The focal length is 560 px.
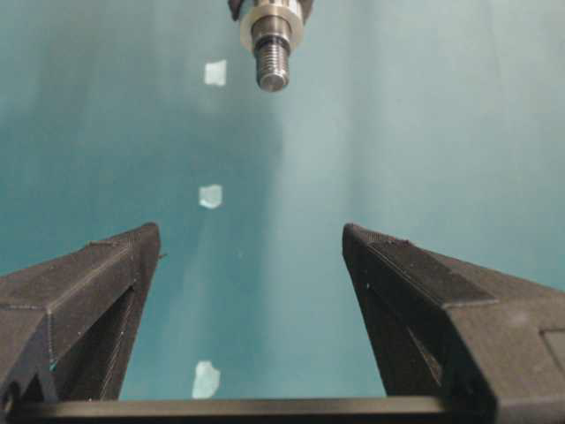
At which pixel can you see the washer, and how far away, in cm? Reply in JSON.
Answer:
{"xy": [274, 21], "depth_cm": 19.3}

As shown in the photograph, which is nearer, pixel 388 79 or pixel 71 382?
pixel 71 382

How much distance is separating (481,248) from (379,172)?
69 mm

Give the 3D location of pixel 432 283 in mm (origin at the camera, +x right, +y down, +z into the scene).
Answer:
(27, 13, 94)

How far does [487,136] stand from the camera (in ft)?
1.094

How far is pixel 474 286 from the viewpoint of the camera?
91 millimetres

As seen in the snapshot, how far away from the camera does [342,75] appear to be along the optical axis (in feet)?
1.108

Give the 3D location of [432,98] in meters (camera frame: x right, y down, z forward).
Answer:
(0.097, -0.066, 0.339)

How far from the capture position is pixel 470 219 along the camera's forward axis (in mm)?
310

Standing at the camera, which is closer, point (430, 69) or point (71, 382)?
point (71, 382)

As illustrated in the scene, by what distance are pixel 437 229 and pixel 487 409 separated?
246 millimetres

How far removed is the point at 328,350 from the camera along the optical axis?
10.83 inches

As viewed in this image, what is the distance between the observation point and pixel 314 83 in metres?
0.333

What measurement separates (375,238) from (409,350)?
0.028m

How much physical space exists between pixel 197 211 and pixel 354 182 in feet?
0.287

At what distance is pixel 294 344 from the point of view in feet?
0.897

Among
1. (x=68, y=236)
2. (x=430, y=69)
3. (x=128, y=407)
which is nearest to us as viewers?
(x=128, y=407)

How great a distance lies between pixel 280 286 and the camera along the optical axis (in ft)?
0.922
